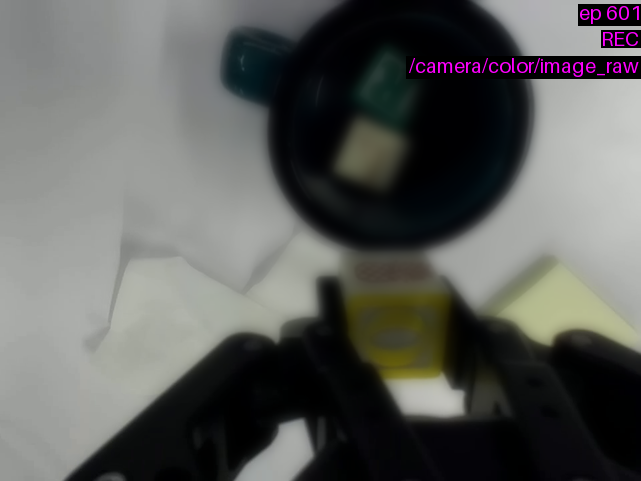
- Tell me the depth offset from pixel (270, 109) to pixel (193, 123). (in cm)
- 9.8 cm
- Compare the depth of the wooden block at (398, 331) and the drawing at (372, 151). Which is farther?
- The drawing
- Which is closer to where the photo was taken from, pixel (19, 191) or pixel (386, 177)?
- Pixel (386, 177)
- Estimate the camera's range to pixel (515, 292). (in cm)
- 31.6 cm
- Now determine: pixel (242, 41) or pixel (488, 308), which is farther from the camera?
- Pixel (488, 308)
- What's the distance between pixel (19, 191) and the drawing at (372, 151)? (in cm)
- 23.6 cm
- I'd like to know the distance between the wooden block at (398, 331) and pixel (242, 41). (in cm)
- 13.1 cm
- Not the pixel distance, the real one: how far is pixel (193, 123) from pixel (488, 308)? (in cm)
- 22.0 cm
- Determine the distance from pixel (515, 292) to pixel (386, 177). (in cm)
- 13.1 cm
